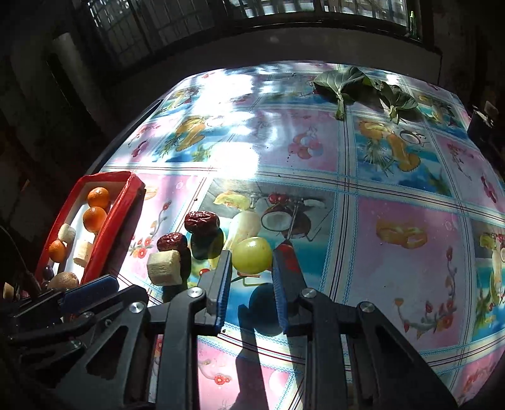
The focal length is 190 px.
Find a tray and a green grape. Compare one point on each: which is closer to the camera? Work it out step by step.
Tray: at (125, 187), depth ≈ 19.2 cm
Green grape: at (251, 255), depth ≈ 11.0 cm
Compare the depths: 11.0 < 19.2
Closer to the camera: green grape
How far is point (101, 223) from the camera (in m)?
0.19
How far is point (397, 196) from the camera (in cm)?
14.1
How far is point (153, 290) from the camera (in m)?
0.15
